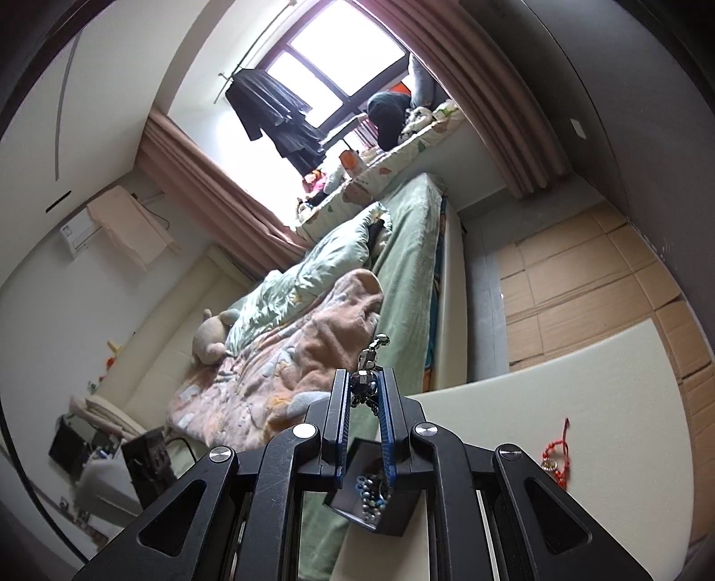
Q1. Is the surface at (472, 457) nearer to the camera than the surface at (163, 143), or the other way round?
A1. the surface at (472, 457)

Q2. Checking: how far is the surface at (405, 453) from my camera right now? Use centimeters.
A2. 7 cm

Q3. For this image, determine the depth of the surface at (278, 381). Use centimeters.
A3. 62 cm

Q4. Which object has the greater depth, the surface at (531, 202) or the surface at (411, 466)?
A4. the surface at (531, 202)

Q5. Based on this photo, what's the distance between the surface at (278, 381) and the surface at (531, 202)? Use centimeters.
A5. 152 cm

